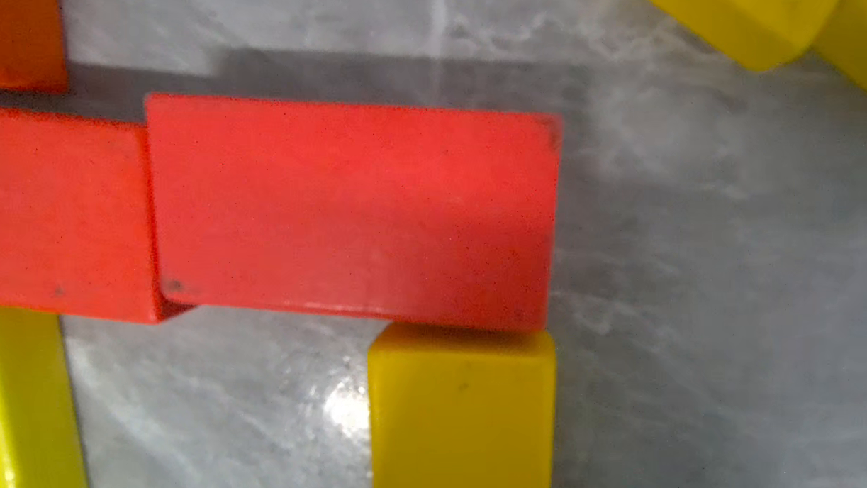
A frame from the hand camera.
Relative to the camera, the outer red block near (x=343, y=210) sits at a depth of 0.070 metres.
The estimated length of the outer red block near (x=343, y=210) is 0.059 metres.
